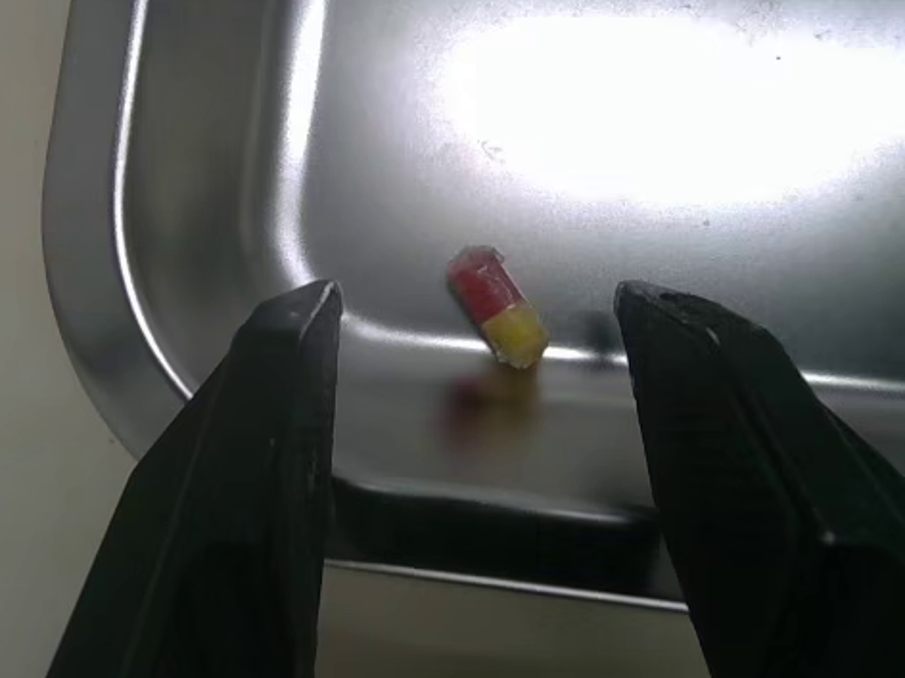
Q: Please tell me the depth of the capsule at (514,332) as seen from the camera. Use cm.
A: 10.8 cm.
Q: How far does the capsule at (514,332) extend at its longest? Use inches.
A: Maybe 0.8 in.
